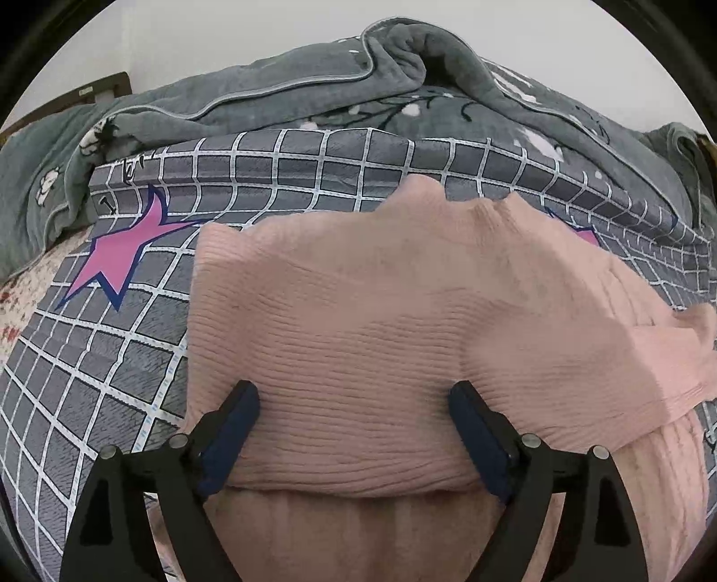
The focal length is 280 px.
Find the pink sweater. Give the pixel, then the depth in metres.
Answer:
(359,323), 0.126 metres

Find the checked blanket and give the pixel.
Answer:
(112, 381)

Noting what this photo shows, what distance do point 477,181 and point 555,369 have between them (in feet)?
0.709

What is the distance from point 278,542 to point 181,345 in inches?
4.39

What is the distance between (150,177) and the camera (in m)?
0.209

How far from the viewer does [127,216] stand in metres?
0.234

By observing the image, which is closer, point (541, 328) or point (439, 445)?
point (439, 445)

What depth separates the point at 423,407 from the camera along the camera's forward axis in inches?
4.01

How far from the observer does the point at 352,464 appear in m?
0.085

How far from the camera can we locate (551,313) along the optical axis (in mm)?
138

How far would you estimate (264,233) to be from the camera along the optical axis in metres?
0.170

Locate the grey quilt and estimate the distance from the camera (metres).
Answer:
(269,90), 0.221 metres

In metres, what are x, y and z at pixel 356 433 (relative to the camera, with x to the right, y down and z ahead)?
(0.001, 0.044, 0.094)

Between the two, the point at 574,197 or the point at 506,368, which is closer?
the point at 506,368

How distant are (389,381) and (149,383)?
0.122 metres

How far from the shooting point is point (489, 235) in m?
0.187

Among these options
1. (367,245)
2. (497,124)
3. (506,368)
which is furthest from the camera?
(497,124)

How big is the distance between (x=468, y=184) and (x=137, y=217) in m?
0.372

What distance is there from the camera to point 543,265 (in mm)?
168

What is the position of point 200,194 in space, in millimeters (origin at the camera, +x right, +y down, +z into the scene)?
(-161, -123, 240)
